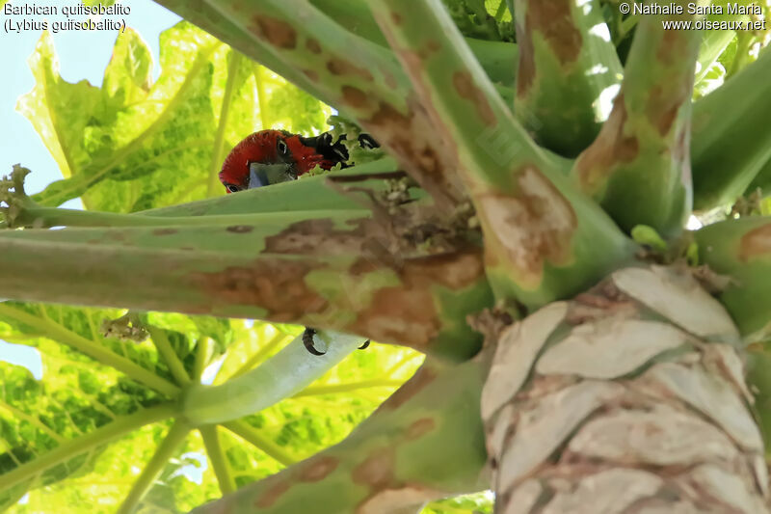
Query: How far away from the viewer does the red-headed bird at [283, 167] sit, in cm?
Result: approx. 61.2 cm
